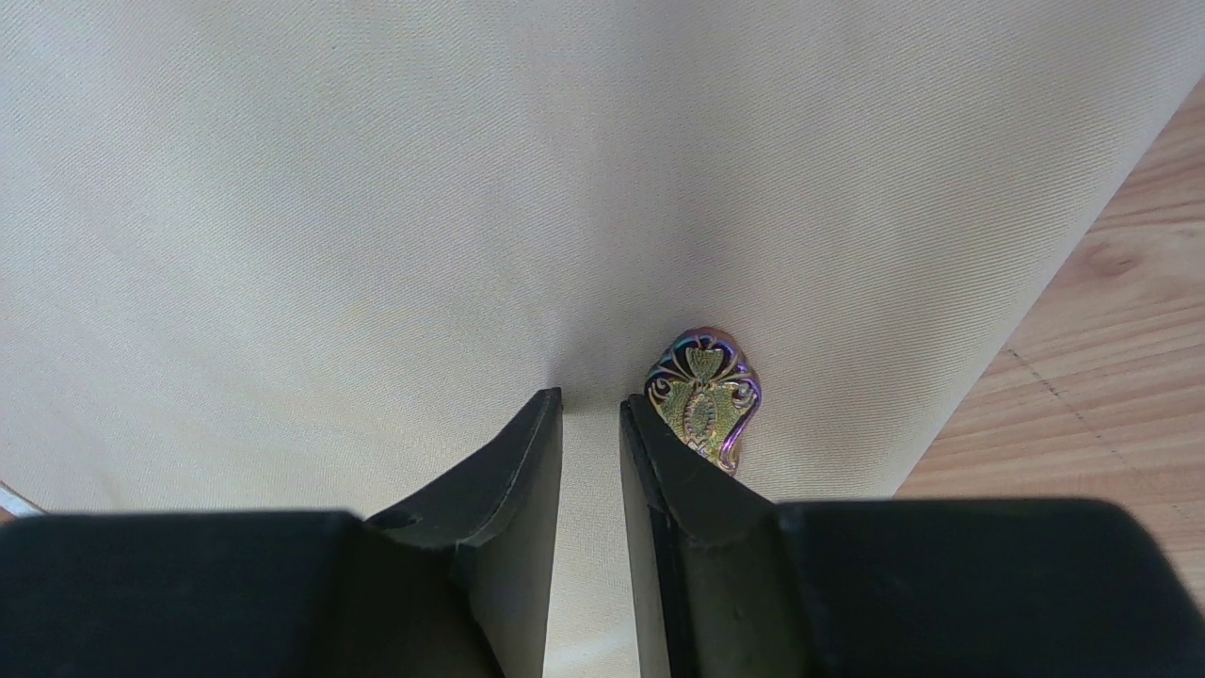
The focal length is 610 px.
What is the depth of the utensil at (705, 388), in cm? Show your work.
Actual size ≈ 2.6 cm
Edges: (663, 355), (747, 422)
Apparent size = √((747 − 663)² + (422 − 355)²) = 107 px
Depth = focal length × actual size / apparent size = 610 × 2.6 / 107 = 14.8 cm
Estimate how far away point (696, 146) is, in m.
0.119
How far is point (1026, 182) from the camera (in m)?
0.112
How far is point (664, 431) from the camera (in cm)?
11.3
